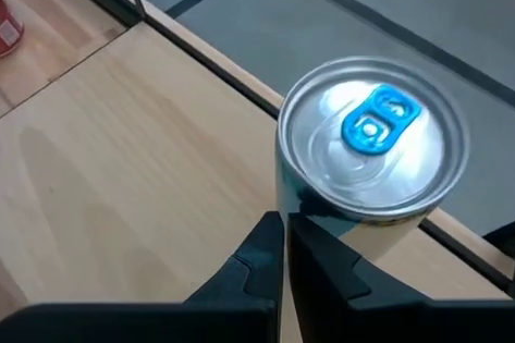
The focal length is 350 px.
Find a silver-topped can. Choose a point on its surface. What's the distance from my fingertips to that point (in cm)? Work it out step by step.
Where the fingertips would meet: at (293, 232), depth: about 10.9 cm
Silver-topped can: at (372, 145), depth: about 9.5 cm
Ahead = object depth - fingertip depth = 9.5 - 10.9 = -1.4 cm
Right of the fingertips: about 2.0 cm
Down from the fingertips: about -2.6 cm
Distance = sqrt(ahead^2 + right^2 + down^2) = sqrt((-1.4)^2 + 2.0^2 + (-2.6)^2) = 3.6 cm
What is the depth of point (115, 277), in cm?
21.5
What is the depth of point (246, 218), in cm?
22.8
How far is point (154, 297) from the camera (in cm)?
20.8
